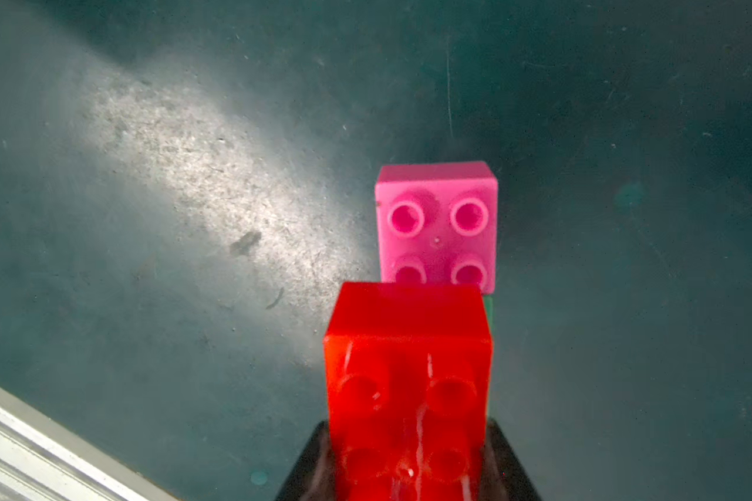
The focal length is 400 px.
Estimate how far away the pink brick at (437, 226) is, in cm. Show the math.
Real span ≈ 3.3 cm
Edges: (378, 225), (497, 228)
Apparent span = sqrt((497 - 378)^2 + (228 - 225)^2) = 119 px
Depth = focal length * real span / apparent span = 400 * 3.3 / 119 = 11.1 cm
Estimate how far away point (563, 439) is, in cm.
25.4
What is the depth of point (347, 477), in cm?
8.1
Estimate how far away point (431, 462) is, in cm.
7.8
